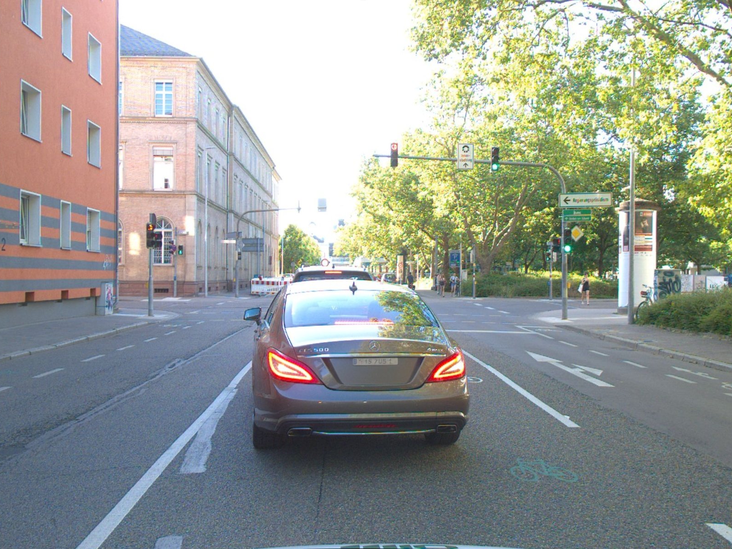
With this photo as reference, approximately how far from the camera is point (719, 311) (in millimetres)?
17692

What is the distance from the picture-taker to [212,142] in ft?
162

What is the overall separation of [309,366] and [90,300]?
2113 cm

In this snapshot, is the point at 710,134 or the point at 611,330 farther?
the point at 611,330

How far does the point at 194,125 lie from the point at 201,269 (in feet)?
27.8

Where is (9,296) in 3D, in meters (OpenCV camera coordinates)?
(-8.94, 0.52, 18.48)

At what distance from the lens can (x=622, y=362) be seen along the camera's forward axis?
1370 centimetres

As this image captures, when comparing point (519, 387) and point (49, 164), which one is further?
point (49, 164)

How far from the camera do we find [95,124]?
81.4 ft

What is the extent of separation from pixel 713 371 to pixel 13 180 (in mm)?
16476

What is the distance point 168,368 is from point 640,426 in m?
7.65

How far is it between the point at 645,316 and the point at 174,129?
31.0 m

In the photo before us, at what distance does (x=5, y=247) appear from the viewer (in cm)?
1824

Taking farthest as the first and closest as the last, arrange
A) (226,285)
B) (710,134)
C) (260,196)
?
(260,196) → (226,285) → (710,134)

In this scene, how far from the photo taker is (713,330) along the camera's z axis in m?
18.1

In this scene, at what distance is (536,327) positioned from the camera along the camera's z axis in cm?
2257

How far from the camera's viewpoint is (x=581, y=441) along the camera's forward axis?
6.94 metres

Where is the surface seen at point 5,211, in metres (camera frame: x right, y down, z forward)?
(-8.90, -1.49, 18.16)

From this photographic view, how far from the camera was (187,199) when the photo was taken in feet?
144

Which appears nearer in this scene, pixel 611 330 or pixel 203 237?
pixel 611 330

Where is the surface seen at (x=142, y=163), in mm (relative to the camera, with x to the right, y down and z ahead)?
(-13319, -6341, 43953)

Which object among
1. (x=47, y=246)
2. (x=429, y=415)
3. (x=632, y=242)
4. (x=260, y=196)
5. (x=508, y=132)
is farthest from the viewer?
(x=260, y=196)

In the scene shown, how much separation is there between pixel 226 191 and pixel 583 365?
150ft
